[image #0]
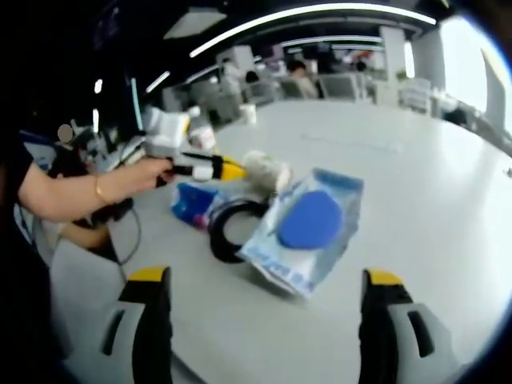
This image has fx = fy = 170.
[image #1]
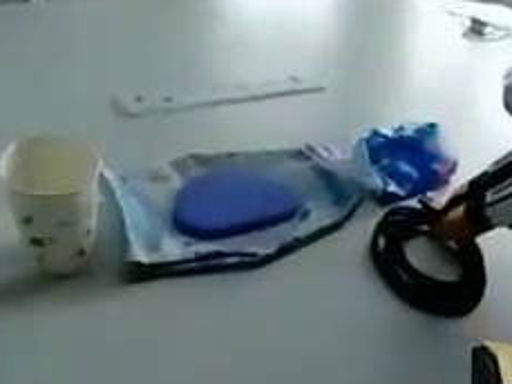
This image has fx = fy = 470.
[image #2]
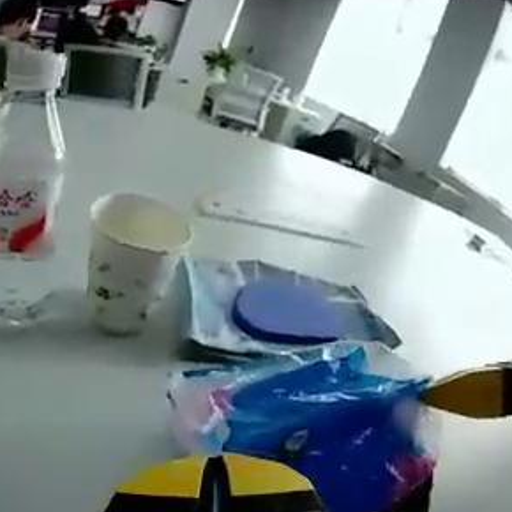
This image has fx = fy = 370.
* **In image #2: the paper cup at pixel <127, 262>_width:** 5.6 cm
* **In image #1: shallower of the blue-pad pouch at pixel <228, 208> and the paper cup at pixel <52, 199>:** The paper cup
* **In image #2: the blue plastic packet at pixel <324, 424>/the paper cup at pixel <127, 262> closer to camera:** The blue plastic packet
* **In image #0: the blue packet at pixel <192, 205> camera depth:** 33.0 cm
